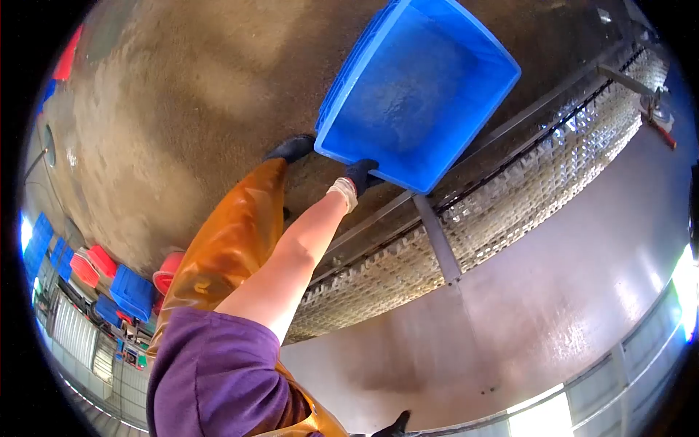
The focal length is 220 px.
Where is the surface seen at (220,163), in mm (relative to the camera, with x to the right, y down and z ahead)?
(-661, -241, 843)

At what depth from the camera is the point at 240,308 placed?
180mm

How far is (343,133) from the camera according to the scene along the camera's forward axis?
575mm

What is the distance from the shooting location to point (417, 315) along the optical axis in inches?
23.22

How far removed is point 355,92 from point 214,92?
56.9 cm

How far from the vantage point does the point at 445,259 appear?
2.104ft

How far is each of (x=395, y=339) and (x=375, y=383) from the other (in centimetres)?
15.7

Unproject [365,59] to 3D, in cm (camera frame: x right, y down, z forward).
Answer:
(-0.1, -44.3, 52.1)

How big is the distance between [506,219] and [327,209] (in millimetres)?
913

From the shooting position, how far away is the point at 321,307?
1.295m

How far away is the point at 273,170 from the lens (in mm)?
661

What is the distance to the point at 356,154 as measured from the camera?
1.918 ft

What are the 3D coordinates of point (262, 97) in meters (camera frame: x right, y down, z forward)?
(-0.383, -0.440, 0.681)

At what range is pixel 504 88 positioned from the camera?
0.424 metres

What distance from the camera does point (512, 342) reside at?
373 mm
